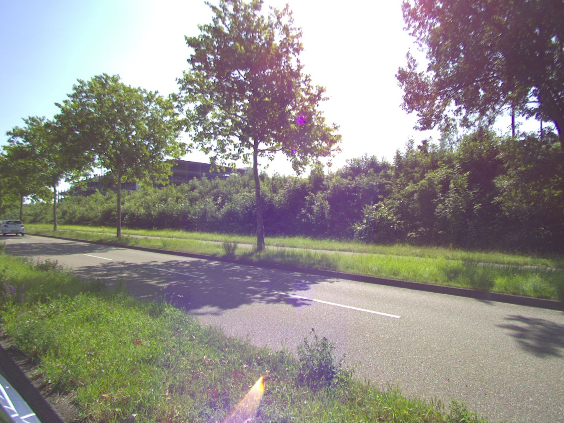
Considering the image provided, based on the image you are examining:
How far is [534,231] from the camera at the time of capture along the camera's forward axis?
56.5 feet

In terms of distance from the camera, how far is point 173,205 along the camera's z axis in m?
41.2

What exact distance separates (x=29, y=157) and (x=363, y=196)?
31702 mm

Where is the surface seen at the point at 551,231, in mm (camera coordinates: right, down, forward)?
(12798, 902, 16863)

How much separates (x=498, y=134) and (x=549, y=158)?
765 cm

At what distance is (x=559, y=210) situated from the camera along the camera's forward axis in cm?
1821

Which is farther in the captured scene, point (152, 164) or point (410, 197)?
point (152, 164)

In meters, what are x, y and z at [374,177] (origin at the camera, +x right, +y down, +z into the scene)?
(6.90, -2.47, 26.26)

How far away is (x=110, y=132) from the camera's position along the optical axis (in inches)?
1079

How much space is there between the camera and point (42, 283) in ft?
22.1

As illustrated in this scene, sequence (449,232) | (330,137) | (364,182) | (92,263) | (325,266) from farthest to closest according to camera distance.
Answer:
(364,182)
(449,232)
(330,137)
(92,263)
(325,266)

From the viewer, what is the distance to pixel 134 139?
932 inches

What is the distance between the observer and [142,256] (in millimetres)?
15855

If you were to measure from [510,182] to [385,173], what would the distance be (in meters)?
13.3

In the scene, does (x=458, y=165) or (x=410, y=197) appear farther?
(x=410, y=197)

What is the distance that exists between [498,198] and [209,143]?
1663 centimetres

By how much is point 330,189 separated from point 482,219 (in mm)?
12192

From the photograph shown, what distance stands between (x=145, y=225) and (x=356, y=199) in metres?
27.2

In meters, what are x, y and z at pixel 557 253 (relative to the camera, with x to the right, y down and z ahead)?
(12.56, 1.87, 16.16)

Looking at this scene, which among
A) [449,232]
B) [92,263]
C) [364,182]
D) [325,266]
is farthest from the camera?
[364,182]

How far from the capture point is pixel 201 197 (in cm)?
4382

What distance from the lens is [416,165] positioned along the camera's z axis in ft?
94.0
